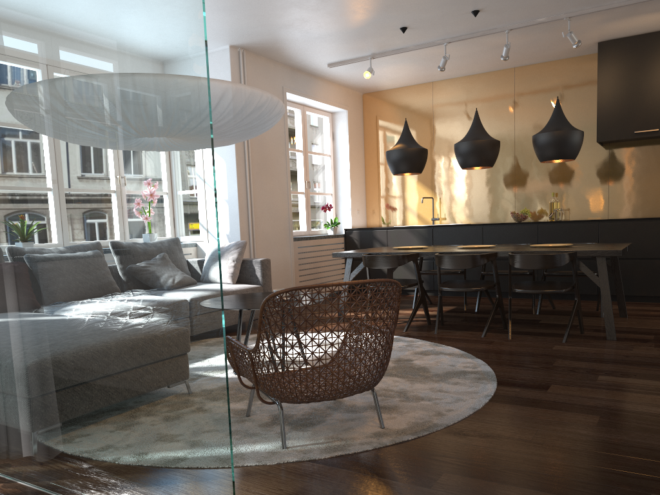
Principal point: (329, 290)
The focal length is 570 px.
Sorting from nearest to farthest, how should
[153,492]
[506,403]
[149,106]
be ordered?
[149,106], [153,492], [506,403]

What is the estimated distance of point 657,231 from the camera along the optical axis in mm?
5852

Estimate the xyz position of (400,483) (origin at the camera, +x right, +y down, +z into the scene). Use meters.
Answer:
(0.26, 0.71, 2.09)

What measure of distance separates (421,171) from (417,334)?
171 cm

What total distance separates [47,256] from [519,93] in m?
6.51

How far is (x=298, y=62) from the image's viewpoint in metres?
6.47

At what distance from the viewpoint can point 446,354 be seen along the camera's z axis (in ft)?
13.2

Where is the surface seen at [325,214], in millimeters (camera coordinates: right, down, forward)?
(-406, -7366, 55197)

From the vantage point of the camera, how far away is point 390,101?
7.95 meters

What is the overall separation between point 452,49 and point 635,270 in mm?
3062

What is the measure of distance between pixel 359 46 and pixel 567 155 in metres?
2.51

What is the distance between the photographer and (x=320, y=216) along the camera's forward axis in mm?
54688

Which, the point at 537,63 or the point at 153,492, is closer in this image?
the point at 153,492

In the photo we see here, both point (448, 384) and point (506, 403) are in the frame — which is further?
point (448, 384)

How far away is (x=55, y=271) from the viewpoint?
1938mm

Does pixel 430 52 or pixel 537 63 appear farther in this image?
pixel 537 63

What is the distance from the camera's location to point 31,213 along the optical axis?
1.97m

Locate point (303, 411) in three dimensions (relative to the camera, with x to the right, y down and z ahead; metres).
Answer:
(-0.14, 0.62, 2.90)

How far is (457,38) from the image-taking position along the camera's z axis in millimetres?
5778

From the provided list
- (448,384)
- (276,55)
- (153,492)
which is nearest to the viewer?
(153,492)

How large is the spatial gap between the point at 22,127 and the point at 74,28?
415 mm

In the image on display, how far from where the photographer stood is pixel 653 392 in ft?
9.90

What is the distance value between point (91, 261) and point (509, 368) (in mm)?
2671
